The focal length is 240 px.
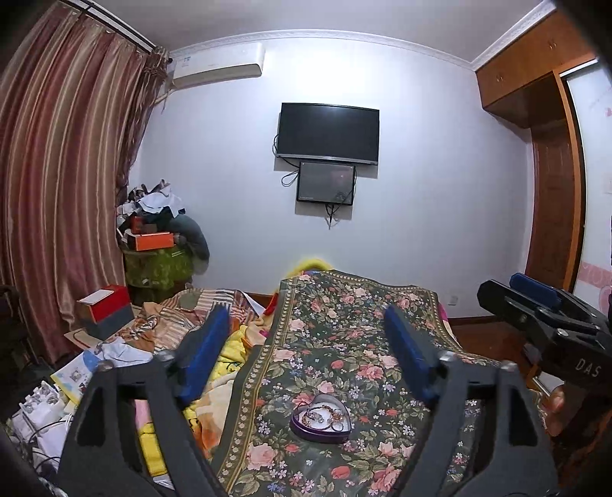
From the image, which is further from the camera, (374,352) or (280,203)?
(280,203)

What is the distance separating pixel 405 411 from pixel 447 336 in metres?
0.605

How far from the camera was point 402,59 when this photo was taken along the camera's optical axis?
1431mm

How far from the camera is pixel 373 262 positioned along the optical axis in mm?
1753

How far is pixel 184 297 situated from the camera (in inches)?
44.54

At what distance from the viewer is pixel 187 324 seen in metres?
0.879

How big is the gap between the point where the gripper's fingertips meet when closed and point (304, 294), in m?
0.786

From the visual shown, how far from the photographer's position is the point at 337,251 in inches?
69.13

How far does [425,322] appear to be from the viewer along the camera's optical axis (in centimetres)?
89.5

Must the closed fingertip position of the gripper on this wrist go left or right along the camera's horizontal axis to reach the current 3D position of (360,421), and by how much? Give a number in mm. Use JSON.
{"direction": "right", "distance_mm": 99}

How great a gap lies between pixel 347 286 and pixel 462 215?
1.332 meters

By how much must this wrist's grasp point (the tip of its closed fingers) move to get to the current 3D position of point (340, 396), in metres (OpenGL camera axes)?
(0.068, -0.267, -0.272)

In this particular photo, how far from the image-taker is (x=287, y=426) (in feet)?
1.021

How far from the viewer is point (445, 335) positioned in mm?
820

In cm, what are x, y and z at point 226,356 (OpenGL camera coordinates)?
(-21.8, -29.6, -55.9)

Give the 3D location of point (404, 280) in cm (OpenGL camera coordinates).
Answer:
(78.5, -27.2, -176.3)

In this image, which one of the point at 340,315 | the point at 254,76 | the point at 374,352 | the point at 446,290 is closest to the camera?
the point at 374,352

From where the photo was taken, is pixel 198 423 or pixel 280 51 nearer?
pixel 198 423

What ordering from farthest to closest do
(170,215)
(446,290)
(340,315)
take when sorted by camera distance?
(446,290) > (170,215) > (340,315)

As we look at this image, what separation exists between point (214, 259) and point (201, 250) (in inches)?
5.68

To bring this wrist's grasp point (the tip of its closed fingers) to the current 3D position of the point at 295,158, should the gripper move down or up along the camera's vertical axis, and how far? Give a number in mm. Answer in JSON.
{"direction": "up", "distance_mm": 671}

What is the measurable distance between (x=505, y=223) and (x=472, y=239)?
459 mm

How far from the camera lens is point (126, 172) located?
1.518 m

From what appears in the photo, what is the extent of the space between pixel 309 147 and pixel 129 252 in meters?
1.494

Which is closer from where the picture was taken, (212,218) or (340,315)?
(340,315)

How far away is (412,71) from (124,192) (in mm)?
2716

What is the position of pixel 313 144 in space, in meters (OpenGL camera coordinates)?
(0.043, 0.725, -1.561)
